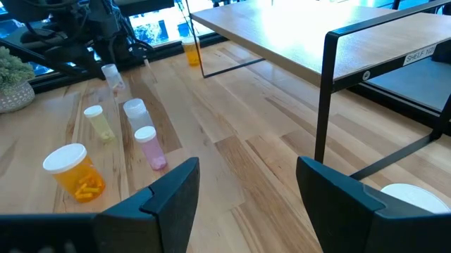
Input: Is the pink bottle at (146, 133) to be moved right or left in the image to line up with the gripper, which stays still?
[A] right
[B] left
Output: A
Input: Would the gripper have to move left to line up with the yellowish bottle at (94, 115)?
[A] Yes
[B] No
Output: A
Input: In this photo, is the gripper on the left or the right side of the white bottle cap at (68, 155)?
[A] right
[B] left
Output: A
